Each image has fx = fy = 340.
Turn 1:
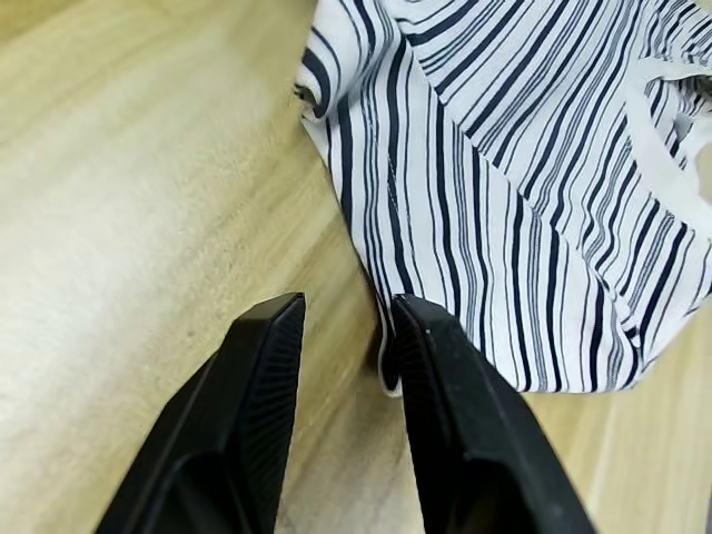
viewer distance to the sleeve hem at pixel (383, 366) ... 11.0cm
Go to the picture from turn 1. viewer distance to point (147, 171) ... 9.7cm
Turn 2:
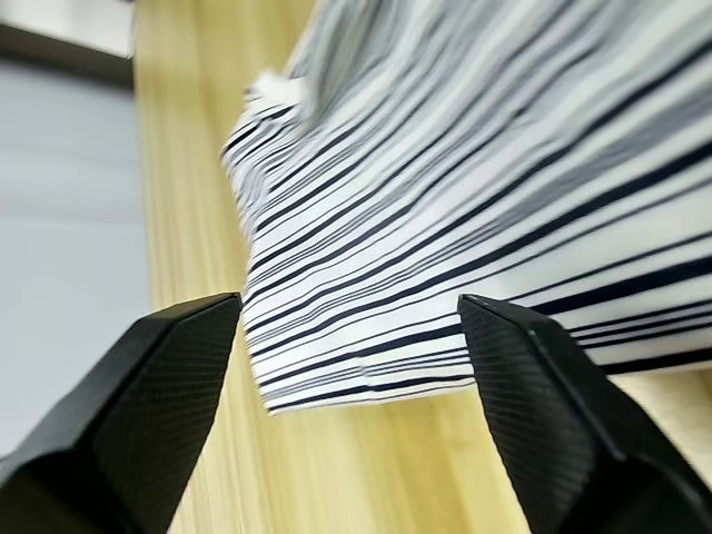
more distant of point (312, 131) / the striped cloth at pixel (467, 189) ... point (312, 131)
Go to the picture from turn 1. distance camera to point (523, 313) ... 13.4cm
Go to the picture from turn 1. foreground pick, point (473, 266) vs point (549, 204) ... point (473, 266)
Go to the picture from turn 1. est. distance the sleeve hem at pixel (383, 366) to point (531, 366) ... 6.2cm
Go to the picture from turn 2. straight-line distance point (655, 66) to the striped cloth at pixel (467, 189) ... 5.5cm
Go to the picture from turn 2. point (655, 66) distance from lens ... 7.9cm
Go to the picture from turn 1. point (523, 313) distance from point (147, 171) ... 13.8cm
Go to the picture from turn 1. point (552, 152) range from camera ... 15.6cm
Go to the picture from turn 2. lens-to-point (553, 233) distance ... 9.8cm
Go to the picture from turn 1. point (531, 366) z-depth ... 13.0cm
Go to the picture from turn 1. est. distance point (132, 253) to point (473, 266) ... 11.1cm
